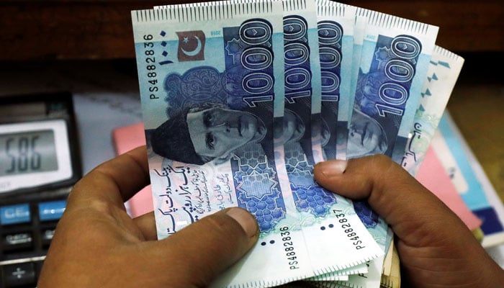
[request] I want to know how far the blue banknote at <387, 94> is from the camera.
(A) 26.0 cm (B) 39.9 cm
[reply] B
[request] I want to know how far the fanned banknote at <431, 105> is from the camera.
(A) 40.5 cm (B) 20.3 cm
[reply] A
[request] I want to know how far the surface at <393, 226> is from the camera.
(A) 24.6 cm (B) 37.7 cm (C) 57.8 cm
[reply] B
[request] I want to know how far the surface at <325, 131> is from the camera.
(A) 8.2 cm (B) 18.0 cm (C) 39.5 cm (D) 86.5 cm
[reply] C
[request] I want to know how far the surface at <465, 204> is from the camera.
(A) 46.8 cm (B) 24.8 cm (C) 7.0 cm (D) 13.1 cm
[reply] A
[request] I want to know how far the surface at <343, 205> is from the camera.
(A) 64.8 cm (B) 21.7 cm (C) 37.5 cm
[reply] C
